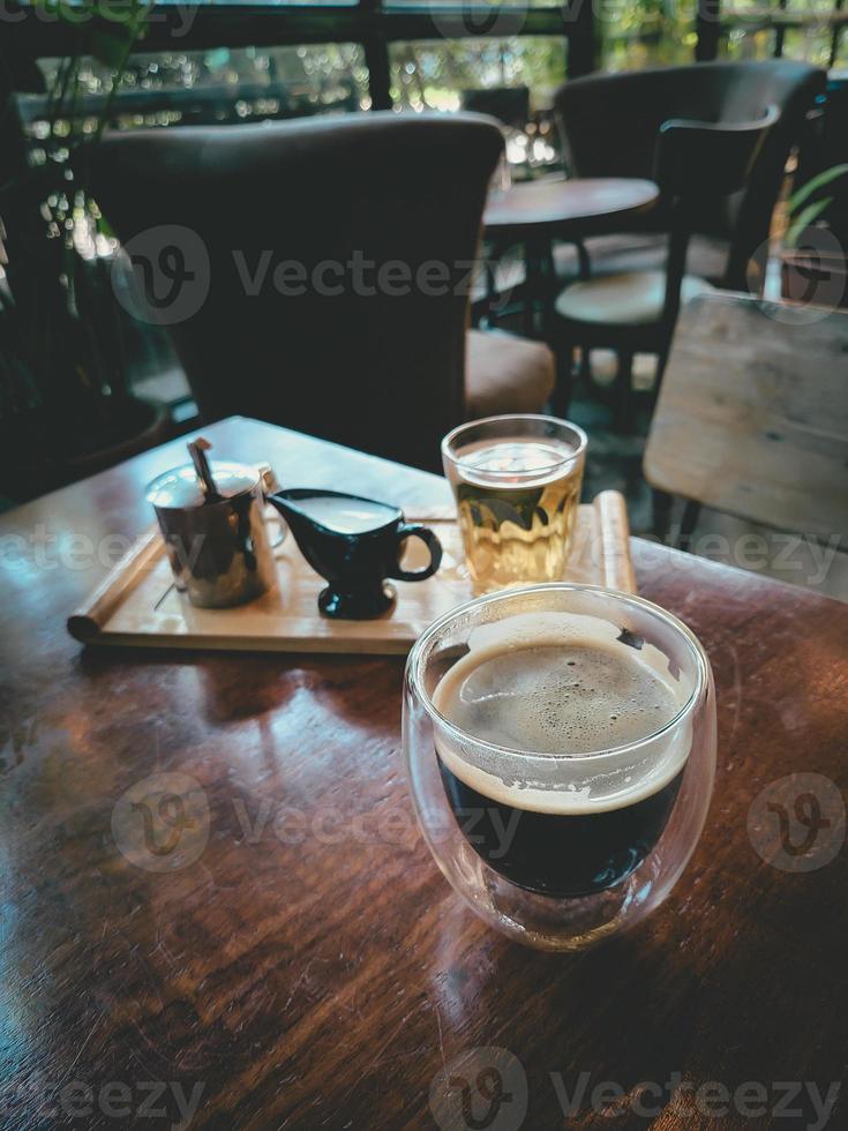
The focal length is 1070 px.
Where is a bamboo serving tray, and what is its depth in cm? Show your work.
Position in the image: (299, 588)
Edge pixels: (68, 629), (627, 555)
Span in pixels = √((627 − 68)² + (629 − 555)²) = 564 px
Physical span ≈ 29.0 cm
Distance = focal length × physical span ÷ span in pixels = 1070 × 29.0 ÷ 564 = 55.0 cm
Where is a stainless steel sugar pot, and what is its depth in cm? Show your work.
Position in the image: (215, 529)
Edge pixels: (190, 443), (235, 604)
Span in pixels = √((235 − 190)² + (604 − 443)²) = 167 px
Physical span ≈ 8.5 cm
Distance = focal length × physical span ÷ span in pixels = 1070 × 8.5 ÷ 167 = 54.5 cm
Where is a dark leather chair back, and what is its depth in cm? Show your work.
Position in the image: (343, 255)
Edge pixels: (145, 130), (460, 376)
Span in pixels = √((460 − 145)² + (376 − 130)²) = 400 px
Physical span ≈ 42.4 cm
Distance = focal length × physical span ÷ span in pixels = 1070 × 42.4 ÷ 400 = 113.4 cm
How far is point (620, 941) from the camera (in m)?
0.380
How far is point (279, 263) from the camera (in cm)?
114.7
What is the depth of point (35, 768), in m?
0.468
